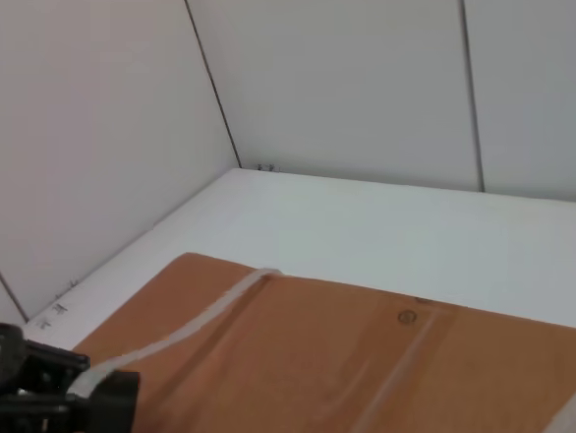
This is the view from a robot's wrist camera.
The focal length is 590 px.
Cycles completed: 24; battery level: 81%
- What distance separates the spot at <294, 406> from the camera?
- ~47.2 centimetres
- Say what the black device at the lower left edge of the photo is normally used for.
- It looks like part of a gripper, which is normally used for grasping and holding objects.
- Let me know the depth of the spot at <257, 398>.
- ~49.3 centimetres
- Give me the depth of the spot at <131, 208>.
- ~85.5 centimetres
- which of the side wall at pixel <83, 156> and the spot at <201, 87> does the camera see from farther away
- the spot at <201, 87>
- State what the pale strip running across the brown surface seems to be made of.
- Soft cord, fabric or flexible plastic
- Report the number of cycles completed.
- 24 cycles
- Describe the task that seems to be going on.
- The gripper seems to be handling or moving a pale, cord-like strip over a brown surface.
